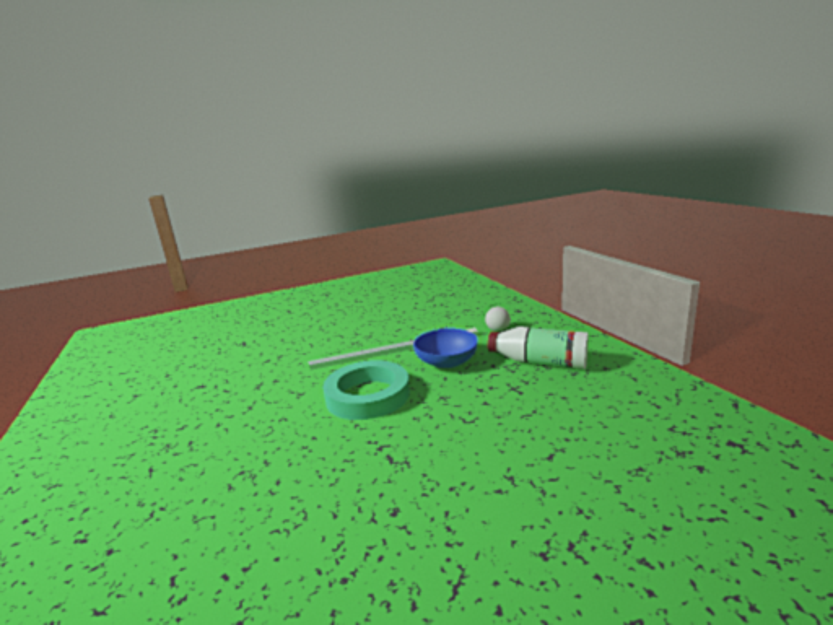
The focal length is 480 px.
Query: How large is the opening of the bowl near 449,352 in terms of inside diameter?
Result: 3.5 inches
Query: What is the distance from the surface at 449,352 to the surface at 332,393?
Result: 7.9 inches
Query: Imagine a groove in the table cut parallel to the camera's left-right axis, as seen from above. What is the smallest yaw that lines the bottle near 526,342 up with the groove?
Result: 24 degrees
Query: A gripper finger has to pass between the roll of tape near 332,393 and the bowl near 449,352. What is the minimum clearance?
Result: 1.3 inches
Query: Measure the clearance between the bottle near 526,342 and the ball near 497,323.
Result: 2.4 inches
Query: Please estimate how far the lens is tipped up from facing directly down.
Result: 69 degrees
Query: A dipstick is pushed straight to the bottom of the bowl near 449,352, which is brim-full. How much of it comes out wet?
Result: 1.2 inches
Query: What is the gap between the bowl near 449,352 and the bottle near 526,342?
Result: 0.6 inches
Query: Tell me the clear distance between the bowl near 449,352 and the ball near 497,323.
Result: 2.7 inches
